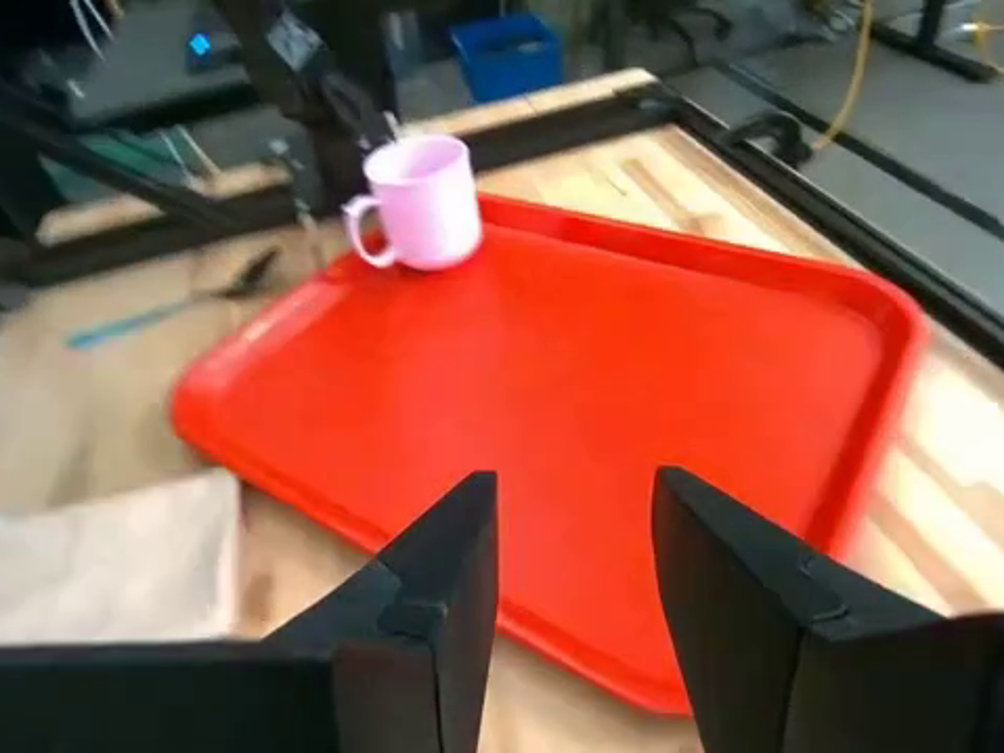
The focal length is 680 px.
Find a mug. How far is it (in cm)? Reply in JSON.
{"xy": [418, 168], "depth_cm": 58.7}
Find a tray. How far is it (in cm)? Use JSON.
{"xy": [623, 349], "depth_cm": 48.8}
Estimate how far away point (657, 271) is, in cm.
55.0
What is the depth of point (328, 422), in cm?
47.3
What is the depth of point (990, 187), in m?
2.124
